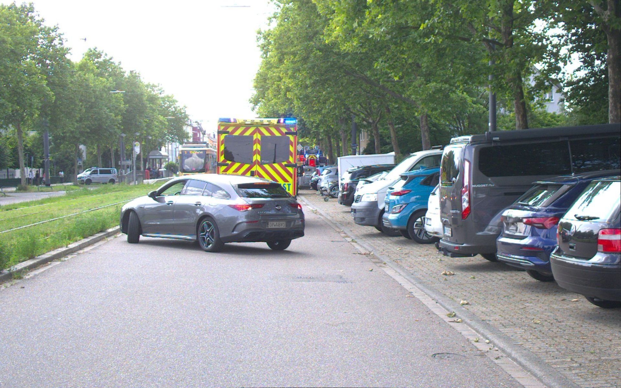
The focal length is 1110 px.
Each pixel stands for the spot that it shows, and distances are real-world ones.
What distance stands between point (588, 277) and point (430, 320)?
1916 mm

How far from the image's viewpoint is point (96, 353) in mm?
9231

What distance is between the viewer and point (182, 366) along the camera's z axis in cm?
868

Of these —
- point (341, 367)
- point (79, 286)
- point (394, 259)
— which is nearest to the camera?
point (341, 367)

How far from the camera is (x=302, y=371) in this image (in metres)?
8.59

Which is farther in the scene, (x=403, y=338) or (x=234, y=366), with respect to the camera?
(x=403, y=338)

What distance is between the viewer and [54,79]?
7726 centimetres

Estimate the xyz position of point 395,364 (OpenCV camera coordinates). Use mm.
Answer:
(706, 1400, 8954)

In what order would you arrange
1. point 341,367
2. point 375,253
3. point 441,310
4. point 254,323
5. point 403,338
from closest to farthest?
point 341,367, point 403,338, point 254,323, point 441,310, point 375,253

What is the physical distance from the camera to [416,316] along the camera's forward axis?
11.9 metres

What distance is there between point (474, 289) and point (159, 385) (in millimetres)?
7232

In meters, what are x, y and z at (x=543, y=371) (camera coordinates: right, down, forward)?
(1.82, 1.39, 8.58)

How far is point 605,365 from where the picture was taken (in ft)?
28.4

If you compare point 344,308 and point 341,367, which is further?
point 344,308

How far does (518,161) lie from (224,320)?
654 cm

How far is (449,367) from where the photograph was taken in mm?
8879

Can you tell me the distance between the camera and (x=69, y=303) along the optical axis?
12.5m

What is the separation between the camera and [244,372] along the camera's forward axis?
849 centimetres

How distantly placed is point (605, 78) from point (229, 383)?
102 feet

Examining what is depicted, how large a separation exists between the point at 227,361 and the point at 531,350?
8.55ft

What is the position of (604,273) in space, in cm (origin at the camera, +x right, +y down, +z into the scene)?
(277, 78, 1036)

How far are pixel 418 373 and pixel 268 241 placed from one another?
40.3 feet

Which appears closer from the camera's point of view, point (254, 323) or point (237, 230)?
point (254, 323)
